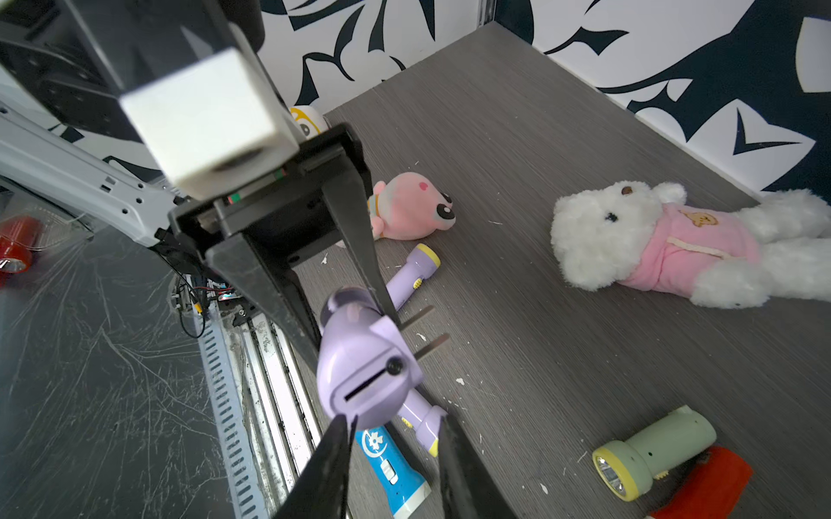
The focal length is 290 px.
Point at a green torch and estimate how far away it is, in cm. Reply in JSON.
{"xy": [633, 462], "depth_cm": 29.1}
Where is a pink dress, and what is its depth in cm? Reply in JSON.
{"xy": [697, 236], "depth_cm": 32.3}
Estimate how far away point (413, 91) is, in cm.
64.9
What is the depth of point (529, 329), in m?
0.40
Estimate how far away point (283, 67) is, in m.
0.62
